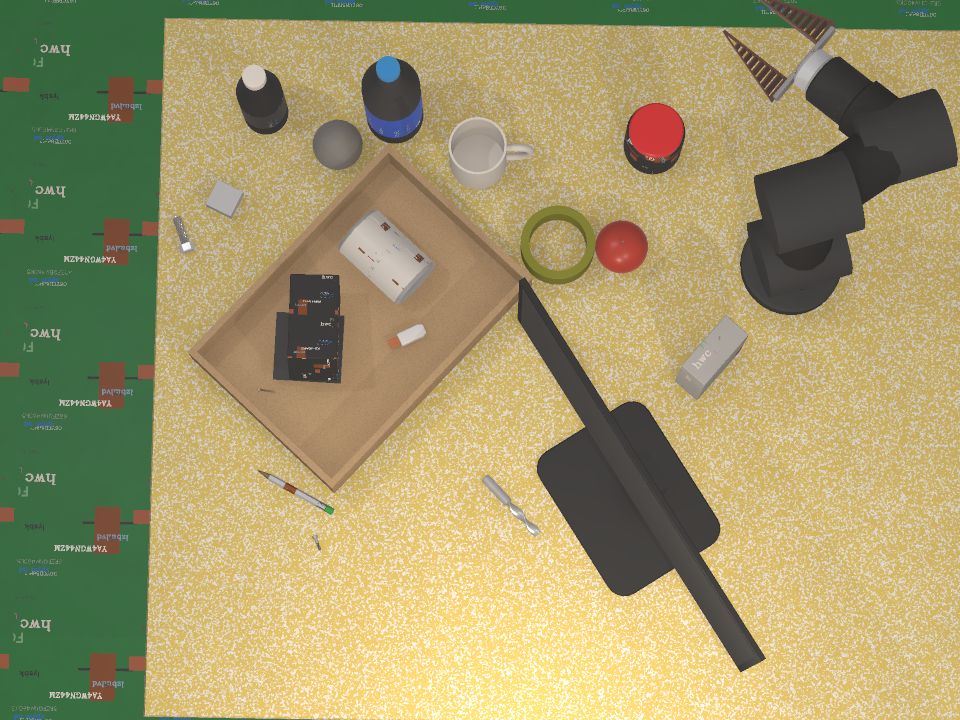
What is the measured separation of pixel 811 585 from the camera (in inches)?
175.52

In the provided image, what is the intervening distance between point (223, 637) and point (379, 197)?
2.031 feet

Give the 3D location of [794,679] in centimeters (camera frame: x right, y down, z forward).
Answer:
(41.2, 41.8, 444.2)

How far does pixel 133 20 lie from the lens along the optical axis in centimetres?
546.1

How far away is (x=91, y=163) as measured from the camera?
5432mm

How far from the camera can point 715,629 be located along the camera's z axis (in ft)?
14.209

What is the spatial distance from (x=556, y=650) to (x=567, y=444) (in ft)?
0.889

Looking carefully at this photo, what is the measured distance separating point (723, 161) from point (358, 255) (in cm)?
50.8

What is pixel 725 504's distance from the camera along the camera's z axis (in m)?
4.472

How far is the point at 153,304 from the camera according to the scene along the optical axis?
5.402 metres

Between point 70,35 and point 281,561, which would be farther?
point 70,35

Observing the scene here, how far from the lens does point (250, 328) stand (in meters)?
4.502

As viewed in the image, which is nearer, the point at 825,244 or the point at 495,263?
the point at 825,244

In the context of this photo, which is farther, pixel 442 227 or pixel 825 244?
pixel 442 227

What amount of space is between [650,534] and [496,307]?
0.361m

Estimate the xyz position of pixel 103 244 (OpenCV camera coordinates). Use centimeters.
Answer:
(-60.1, -18.4, 541.5)

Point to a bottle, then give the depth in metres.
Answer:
(392, 100), 4.323 metres

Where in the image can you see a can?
(386, 256)

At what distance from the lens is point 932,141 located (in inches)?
163.84
